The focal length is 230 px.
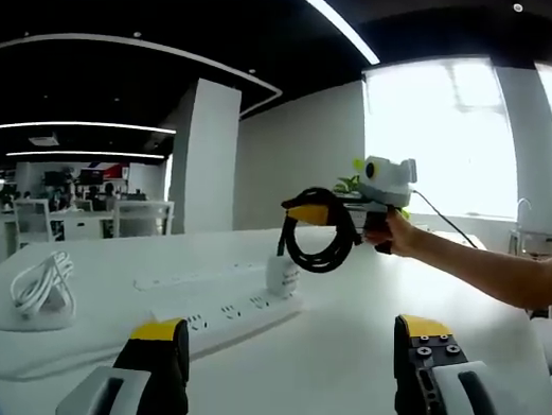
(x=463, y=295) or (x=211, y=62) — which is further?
(x=211, y=62)

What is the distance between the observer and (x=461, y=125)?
153.2cm

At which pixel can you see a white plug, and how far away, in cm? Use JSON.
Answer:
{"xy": [282, 274], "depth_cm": 28.2}

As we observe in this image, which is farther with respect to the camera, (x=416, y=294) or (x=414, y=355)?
(x=416, y=294)

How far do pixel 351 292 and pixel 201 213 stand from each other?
2.55 metres

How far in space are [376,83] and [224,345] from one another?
9.436 ft

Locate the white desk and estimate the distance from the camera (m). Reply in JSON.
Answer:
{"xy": [339, 375], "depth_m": 0.161}

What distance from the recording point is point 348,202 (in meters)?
0.31

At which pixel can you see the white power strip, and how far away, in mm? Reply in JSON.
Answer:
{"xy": [217, 322], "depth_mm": 215}

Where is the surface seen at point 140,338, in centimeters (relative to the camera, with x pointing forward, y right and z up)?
(7.5, -6.3, -5.8)

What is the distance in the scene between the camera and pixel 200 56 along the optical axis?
6.925 ft

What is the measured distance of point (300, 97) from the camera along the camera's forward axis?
2.94 meters

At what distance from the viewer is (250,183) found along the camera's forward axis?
3.69 metres

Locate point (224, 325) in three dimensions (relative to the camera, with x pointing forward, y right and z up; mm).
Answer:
(214, -58, -127)

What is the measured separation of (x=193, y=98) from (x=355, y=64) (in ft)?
6.96

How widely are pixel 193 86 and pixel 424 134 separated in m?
2.88

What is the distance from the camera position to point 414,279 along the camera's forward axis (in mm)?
419

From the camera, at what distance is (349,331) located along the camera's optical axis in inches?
9.53

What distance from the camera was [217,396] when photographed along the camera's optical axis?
0.13 meters

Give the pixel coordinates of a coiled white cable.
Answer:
(40, 286)

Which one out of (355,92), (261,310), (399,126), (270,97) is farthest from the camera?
(270,97)

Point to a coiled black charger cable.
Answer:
(320, 235)
